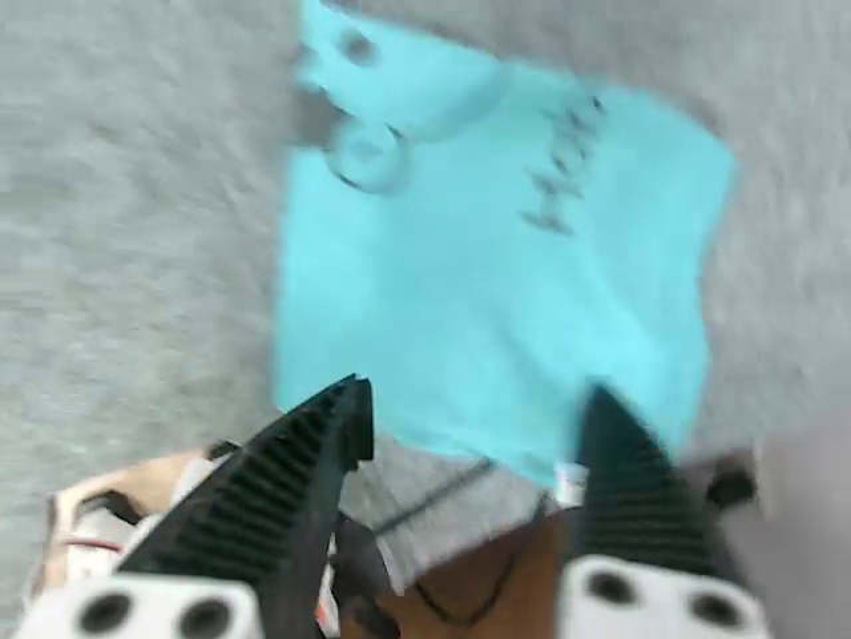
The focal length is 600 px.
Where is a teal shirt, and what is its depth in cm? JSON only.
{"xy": [492, 266], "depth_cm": 24.0}
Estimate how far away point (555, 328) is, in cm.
24.9
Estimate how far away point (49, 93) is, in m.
0.210
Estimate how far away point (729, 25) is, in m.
0.229
